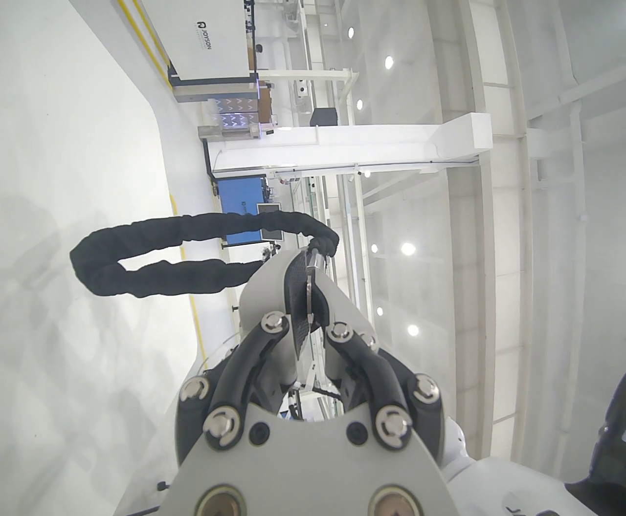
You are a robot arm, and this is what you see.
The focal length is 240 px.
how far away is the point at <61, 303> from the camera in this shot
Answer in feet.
0.7
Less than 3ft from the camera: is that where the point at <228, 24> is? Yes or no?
No
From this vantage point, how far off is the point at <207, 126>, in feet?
12.5
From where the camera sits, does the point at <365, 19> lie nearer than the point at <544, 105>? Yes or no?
No
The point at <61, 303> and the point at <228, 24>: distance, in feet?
10.3
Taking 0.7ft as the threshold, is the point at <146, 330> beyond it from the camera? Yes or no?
Yes
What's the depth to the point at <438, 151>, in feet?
15.4
